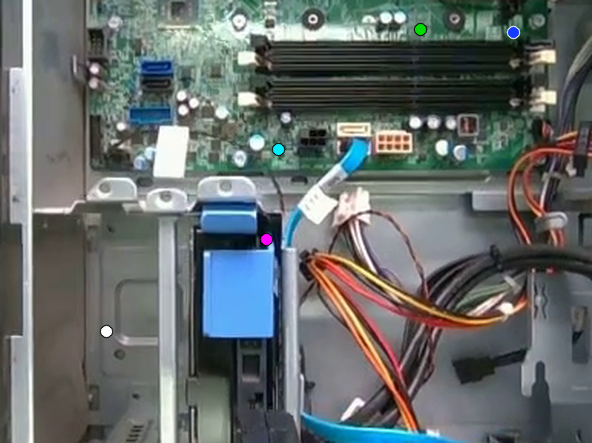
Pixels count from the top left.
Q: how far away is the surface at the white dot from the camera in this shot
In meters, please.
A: 0.327 m
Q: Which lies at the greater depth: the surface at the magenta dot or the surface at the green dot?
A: the surface at the green dot
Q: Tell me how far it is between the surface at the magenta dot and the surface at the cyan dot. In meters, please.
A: 0.140 m
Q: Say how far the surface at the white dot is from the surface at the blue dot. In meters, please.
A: 0.271 m
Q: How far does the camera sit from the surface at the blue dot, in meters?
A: 0.329 m
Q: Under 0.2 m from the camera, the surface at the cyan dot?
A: no
